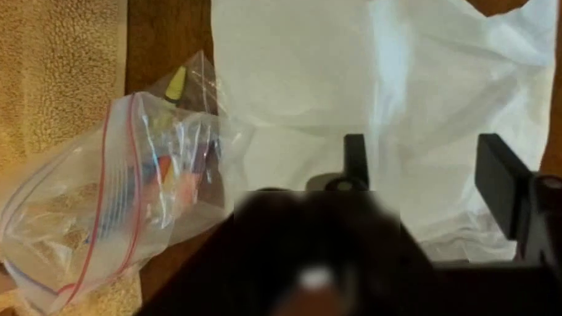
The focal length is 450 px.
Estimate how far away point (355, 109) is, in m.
0.221
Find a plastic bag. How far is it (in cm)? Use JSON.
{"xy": [121, 193], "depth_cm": 19.6}
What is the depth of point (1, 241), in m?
0.226
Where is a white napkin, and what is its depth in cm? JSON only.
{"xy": [343, 60], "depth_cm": 22.1}
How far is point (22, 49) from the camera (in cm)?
25.0
